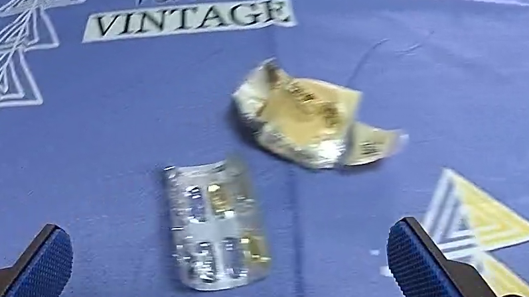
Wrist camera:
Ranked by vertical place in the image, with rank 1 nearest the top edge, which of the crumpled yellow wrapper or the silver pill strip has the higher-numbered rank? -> The silver pill strip.
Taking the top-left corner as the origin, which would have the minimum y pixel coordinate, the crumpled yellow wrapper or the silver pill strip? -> The crumpled yellow wrapper.
